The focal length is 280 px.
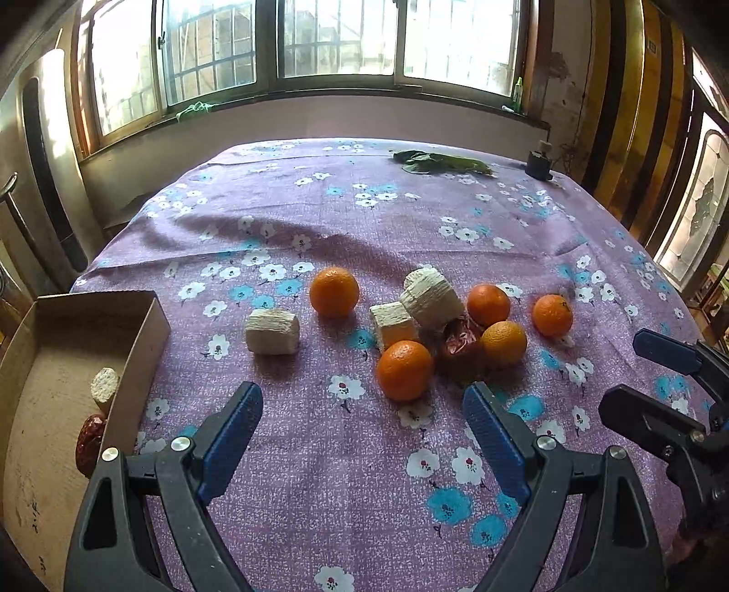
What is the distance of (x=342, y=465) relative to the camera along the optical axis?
13.2 cm

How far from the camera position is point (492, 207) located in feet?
1.152

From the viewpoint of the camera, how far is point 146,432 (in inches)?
5.08

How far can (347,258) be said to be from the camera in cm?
24.7

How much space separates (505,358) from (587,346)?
0.359 ft

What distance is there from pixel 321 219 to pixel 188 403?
0.233m

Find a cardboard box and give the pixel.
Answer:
(146, 318)

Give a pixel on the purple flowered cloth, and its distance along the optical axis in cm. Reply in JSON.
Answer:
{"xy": [318, 477], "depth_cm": 12.7}

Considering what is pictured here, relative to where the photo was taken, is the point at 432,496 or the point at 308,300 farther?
the point at 308,300

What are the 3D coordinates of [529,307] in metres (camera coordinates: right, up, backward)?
(0.142, 0.000, -0.212)

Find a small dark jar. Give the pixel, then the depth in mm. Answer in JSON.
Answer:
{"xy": [539, 164], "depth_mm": 477}

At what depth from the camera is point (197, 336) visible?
18.8cm

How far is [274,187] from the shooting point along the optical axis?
37.6 centimetres

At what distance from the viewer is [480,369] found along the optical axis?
176 mm

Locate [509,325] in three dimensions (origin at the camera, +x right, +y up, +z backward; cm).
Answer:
(9.5, -1.2, -16.6)

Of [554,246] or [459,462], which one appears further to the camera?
[554,246]

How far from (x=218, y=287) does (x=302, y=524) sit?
0.201 m

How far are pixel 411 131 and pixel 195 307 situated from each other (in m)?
1.209

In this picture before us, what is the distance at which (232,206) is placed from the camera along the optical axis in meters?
0.334

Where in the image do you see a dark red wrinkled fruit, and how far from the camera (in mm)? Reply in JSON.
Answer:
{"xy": [460, 348], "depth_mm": 157}
